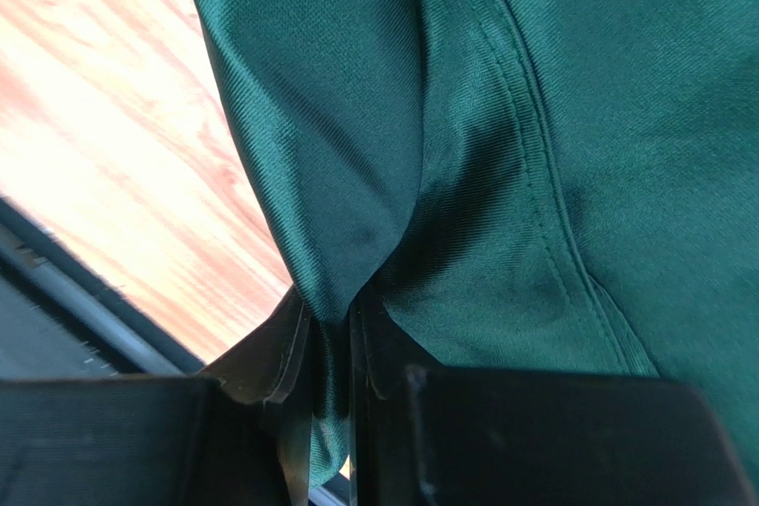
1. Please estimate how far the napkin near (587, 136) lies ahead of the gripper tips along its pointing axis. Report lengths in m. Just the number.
0.010
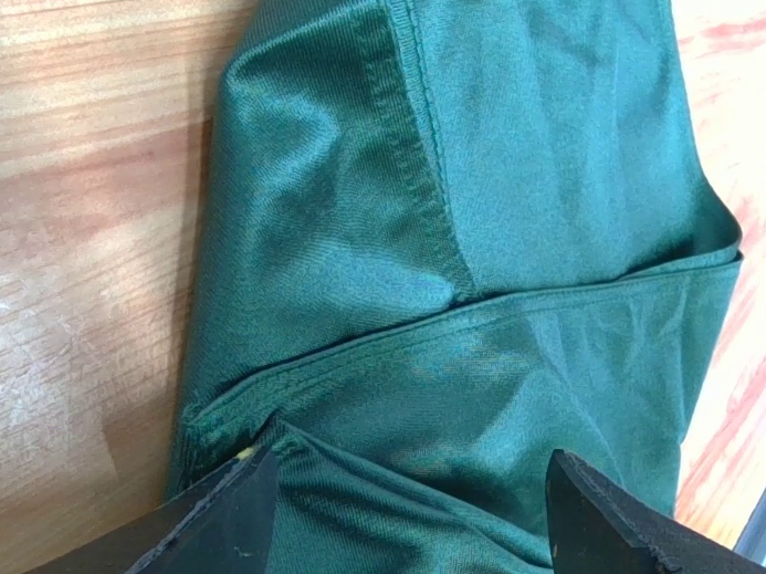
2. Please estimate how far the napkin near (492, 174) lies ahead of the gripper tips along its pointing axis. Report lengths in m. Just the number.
0.100
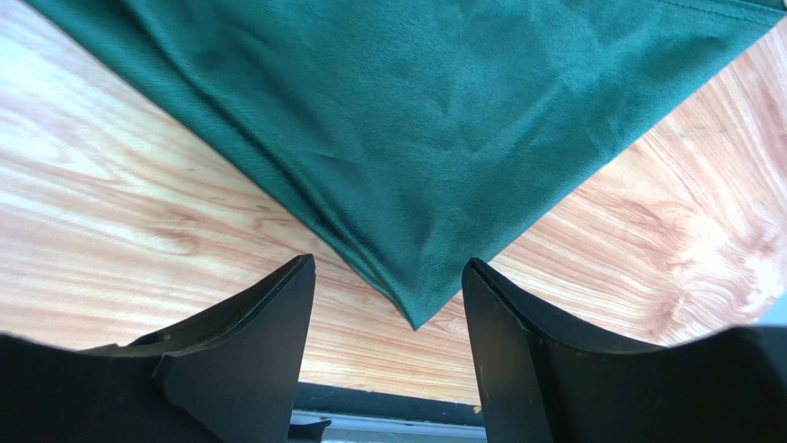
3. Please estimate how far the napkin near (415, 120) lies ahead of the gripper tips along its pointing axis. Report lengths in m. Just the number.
0.049
